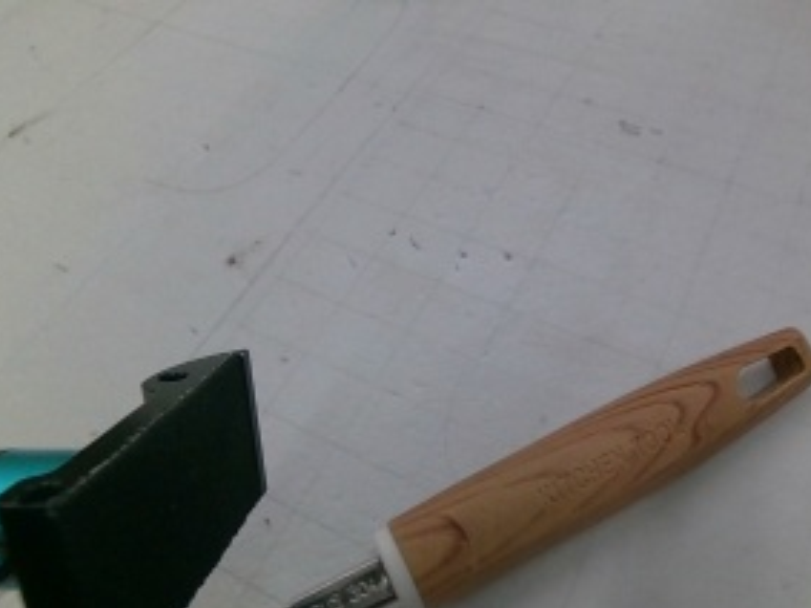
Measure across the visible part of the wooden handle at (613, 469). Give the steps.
True span ~ 2.1 cm
Edges: (584, 416), (630, 499)
Span in pixels = sqrt((630 - 584)**2 + (499 - 416)**2) = 95 px
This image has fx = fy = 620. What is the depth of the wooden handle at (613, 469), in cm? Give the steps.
Depth = focal length * true span / span in pixels = 620 * 2.1 / 95 = 13.7 cm
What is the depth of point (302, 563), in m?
0.144
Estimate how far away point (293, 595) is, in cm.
14.0
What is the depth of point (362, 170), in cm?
22.0
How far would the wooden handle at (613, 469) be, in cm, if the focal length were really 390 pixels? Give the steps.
Depth = focal length * true span / span in pixels = 390 * 2.1 / 95 = 8.6 cm
